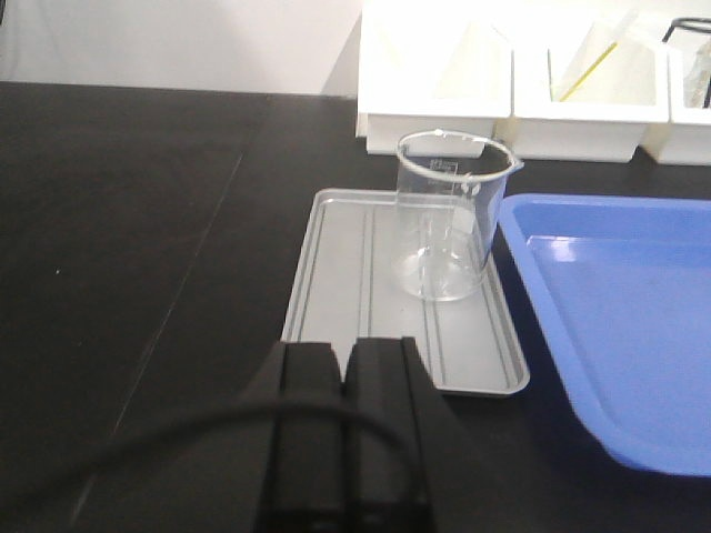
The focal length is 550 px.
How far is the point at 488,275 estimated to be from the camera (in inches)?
15.90

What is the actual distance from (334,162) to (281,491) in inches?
20.74

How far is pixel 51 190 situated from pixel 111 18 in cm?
34.6

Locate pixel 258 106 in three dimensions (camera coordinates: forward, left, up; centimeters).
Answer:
(73.8, 11.1, 18.7)

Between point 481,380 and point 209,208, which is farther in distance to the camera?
point 209,208

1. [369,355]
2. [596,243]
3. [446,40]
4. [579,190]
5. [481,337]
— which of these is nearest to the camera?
[369,355]

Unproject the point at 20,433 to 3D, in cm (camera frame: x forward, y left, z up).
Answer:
(28.2, 16.3, -9.6)

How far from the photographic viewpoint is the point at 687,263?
43.0 cm

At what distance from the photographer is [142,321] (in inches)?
14.12

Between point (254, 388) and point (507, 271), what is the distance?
344 mm

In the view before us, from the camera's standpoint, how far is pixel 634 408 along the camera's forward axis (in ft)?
1.007

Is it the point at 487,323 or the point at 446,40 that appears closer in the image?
the point at 487,323

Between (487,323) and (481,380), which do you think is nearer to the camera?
(481,380)

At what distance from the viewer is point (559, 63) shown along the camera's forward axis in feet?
2.432

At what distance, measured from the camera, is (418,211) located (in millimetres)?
352

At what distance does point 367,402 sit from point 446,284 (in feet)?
0.952

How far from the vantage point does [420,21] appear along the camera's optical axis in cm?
72.5

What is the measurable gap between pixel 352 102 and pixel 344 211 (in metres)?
0.318

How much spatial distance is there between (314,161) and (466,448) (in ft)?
1.714

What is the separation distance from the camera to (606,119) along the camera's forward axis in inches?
21.98

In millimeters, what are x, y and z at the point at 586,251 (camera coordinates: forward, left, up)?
(441, -196, -5)

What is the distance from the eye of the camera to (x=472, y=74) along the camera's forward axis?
65.2 cm

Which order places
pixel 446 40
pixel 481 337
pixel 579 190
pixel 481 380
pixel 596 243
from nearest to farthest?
pixel 481 380, pixel 481 337, pixel 596 243, pixel 579 190, pixel 446 40
